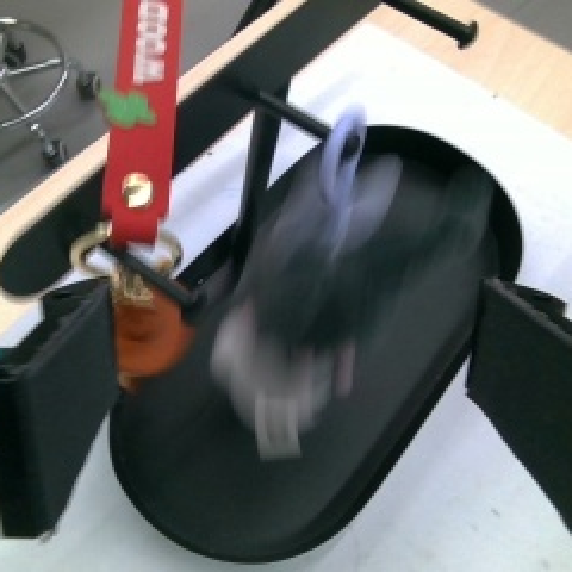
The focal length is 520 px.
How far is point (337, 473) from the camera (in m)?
0.284
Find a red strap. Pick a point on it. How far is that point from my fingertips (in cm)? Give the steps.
Where the fingertips would meet: at (287, 320), depth: about 11.4 cm
Red strap: at (139, 153), depth: about 13.0 cm
Forward = object depth - fingertip depth = 13.0 - 11.4 = 1.6 cm
Right of the fingertips: about -3.6 cm
Down from the fingertips: about -4.1 cm
Distance = sqrt(forward^2 + right^2 + down^2) = sqrt(1.6^2 + (-3.6)^2 + (-4.1)^2) = 5.7 cm
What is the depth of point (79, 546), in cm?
26.4
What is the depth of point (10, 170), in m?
1.157
